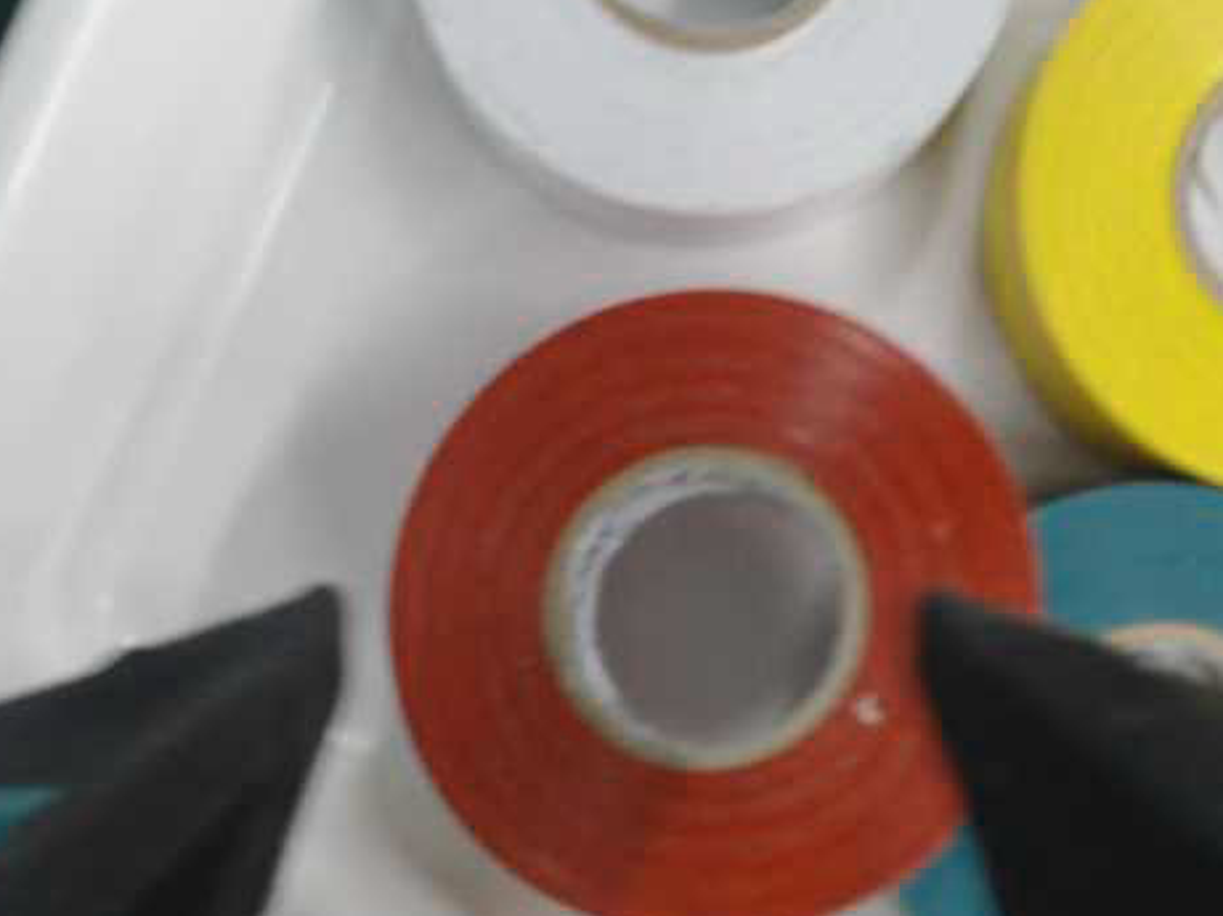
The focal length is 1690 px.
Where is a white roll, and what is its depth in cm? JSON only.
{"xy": [688, 118], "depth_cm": 20.5}
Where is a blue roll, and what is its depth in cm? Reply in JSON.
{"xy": [1200, 582], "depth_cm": 20.6}
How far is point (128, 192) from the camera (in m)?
0.201
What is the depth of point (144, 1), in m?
0.188
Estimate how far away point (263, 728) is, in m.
0.145
